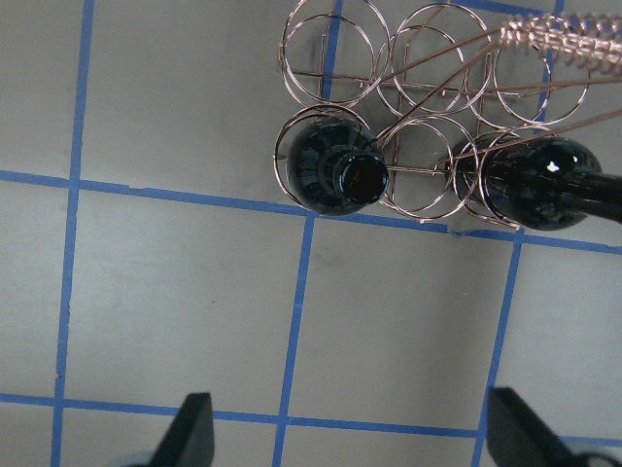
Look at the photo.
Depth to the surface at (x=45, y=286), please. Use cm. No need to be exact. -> 47 cm.
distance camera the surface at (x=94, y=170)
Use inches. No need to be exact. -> 18 in.
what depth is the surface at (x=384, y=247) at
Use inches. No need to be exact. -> 19 in.
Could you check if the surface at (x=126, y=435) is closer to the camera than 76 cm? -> Yep.
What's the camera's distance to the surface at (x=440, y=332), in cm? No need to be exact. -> 51 cm.
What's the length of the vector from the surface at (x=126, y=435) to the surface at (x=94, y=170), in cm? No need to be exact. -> 29 cm.
